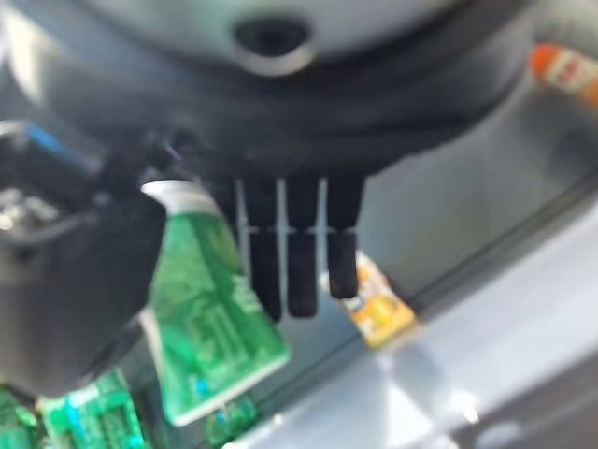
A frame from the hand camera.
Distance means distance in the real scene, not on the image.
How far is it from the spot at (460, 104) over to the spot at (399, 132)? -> Roughly 0.013 m in a straight line.
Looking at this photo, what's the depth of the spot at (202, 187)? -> Roughly 0.092 m.
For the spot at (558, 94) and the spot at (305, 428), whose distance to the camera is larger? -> Farther: the spot at (558, 94)
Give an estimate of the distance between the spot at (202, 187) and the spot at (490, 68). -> Looks like 0.081 m.
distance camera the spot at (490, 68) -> Roughly 0.056 m.
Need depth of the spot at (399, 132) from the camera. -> About 0.060 m.
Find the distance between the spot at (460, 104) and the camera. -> I'd say 0.059 m.
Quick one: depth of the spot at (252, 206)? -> Roughly 0.095 m.
